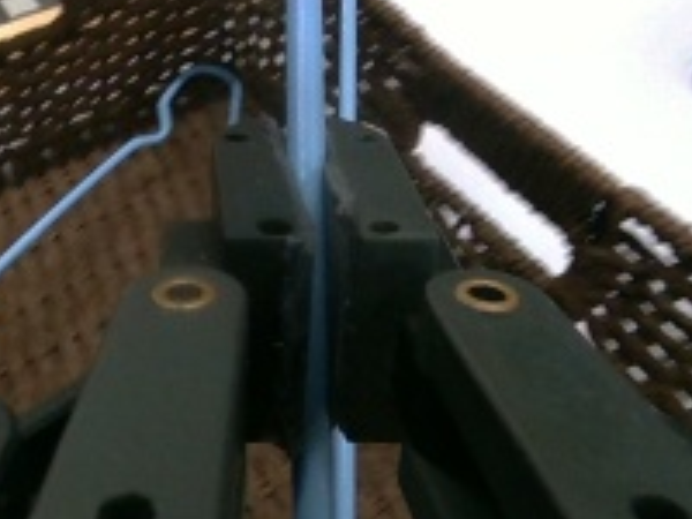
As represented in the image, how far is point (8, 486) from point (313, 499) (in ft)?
0.152

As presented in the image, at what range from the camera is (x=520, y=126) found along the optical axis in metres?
0.257

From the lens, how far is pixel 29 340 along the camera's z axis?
301 millimetres

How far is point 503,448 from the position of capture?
65 millimetres

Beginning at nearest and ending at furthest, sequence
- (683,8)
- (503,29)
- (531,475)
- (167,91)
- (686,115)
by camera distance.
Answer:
(531,475) → (167,91) → (686,115) → (503,29) → (683,8)

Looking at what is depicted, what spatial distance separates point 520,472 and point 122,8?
340 millimetres

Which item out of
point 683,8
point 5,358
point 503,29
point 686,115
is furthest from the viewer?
point 683,8

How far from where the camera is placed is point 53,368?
29.4 centimetres

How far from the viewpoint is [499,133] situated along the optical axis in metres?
0.265

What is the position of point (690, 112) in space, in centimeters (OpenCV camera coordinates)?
(19.0, -8.3, 44.9)

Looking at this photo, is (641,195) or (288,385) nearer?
(288,385)

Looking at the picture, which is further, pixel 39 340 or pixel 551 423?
pixel 39 340

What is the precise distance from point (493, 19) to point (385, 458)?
309 millimetres

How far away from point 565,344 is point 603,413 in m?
0.010

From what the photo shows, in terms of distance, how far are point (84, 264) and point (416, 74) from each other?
0.166 metres

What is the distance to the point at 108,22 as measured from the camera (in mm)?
347

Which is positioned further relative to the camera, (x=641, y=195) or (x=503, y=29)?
(x=503, y=29)

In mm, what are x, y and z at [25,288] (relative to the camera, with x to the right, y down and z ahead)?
(-141, 13, 316)

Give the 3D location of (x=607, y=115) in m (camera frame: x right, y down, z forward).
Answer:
(0.143, -0.080, 0.438)

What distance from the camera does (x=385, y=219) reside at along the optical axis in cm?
9.0

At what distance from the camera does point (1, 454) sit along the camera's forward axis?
2.32 inches

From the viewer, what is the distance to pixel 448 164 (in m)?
0.401

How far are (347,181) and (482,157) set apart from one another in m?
0.186
